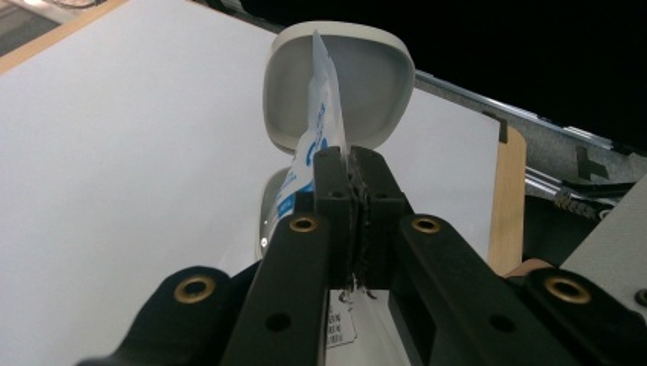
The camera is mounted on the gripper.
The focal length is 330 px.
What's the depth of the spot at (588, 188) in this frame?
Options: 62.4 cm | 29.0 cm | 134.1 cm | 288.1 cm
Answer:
134.1 cm
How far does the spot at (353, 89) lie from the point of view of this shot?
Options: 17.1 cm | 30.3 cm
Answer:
17.1 cm
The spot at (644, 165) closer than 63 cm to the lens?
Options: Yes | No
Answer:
No
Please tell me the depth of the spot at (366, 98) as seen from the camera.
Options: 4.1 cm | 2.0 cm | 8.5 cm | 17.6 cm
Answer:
17.6 cm
